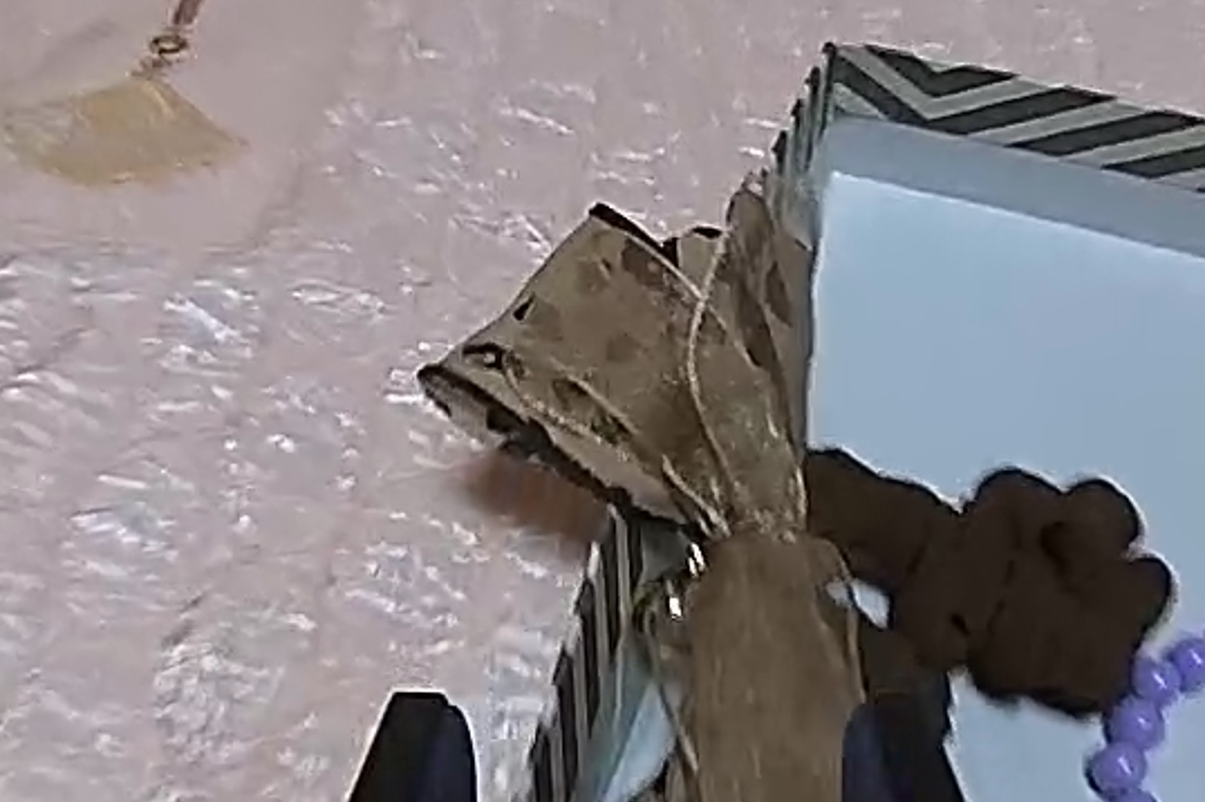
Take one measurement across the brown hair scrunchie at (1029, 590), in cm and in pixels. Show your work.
True size ≈ 3.4 cm
Edges: (970, 674), (994, 474)
Size in the image = √((994 − 970)² + (674 − 474)²) = 201 px
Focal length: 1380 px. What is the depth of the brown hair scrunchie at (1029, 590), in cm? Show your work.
Depth = focal length × true size ÷ size in the image = 1380 × 3.4 ÷ 201 = 23.3 cm
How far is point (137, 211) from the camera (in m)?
0.311
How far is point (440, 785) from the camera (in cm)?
11.0
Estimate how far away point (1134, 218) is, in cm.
30.0
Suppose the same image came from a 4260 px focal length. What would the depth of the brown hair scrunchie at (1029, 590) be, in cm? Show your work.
Depth = focal length × true size ÷ size in the image = 4260 × 3.4 ÷ 201 = 72.1 cm
